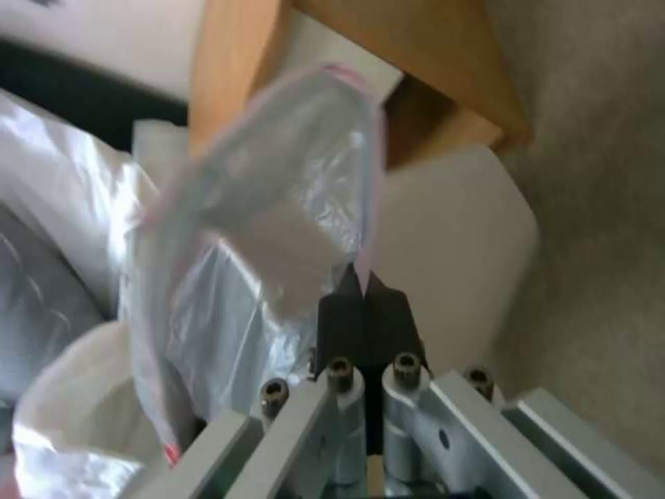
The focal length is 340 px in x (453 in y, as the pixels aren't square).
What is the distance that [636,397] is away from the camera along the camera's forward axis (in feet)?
1.349

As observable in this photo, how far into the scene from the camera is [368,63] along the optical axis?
380mm

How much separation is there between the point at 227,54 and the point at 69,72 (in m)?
0.444

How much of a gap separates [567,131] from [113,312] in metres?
0.856

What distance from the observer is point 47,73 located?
64.0cm

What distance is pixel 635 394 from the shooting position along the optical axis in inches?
16.23

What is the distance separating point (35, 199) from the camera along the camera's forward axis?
0.614 m

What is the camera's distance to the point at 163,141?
2.374ft

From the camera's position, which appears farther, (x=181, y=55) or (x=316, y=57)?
(x=181, y=55)

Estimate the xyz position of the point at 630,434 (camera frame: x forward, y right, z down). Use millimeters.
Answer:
(414, 367, 170)

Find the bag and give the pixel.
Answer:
[277, 208]

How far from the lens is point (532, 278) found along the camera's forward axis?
1.714 feet

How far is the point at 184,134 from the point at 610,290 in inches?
31.64

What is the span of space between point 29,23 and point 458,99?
0.749m

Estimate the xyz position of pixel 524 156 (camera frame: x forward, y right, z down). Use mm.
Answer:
(547, 311, -115)

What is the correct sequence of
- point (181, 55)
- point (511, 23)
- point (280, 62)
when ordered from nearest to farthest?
point (280, 62) → point (511, 23) → point (181, 55)

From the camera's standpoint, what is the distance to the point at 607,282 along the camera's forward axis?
0.443 meters

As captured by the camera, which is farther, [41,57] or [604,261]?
[41,57]
